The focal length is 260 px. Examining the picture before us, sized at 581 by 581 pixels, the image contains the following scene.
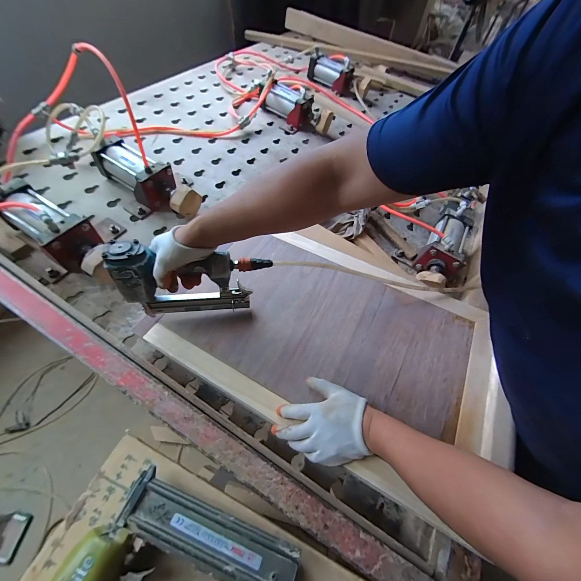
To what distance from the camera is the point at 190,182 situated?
2.739ft

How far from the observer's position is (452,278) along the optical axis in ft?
2.621

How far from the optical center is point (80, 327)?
46.1cm

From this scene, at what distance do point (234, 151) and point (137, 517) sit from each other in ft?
3.331

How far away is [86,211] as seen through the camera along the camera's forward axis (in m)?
0.731

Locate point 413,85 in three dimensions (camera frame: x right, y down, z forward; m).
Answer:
(0.679, -1.137, 1.432)

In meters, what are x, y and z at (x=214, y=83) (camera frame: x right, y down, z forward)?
(-0.338, -0.922, 1.154)

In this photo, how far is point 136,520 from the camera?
0.346 meters

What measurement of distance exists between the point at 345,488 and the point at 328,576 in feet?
0.524

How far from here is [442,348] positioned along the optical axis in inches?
20.41

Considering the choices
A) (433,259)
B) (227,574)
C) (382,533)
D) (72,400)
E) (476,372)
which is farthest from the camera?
(72,400)

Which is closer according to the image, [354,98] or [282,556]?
[282,556]

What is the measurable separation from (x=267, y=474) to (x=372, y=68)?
6.284 ft

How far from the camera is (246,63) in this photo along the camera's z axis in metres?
1.290

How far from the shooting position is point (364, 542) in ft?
1.233

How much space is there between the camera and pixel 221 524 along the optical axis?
35.0 centimetres

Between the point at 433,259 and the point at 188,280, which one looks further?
the point at 433,259

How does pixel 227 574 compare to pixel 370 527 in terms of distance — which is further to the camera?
pixel 370 527

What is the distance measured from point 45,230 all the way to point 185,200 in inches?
12.16

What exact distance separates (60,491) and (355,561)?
3.807 ft

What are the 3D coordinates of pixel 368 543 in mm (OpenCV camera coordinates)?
(113, 367, 376)

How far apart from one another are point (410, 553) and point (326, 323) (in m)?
0.378

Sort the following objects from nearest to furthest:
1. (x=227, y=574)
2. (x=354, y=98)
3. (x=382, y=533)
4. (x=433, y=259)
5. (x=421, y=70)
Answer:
(x=227, y=574)
(x=382, y=533)
(x=433, y=259)
(x=354, y=98)
(x=421, y=70)
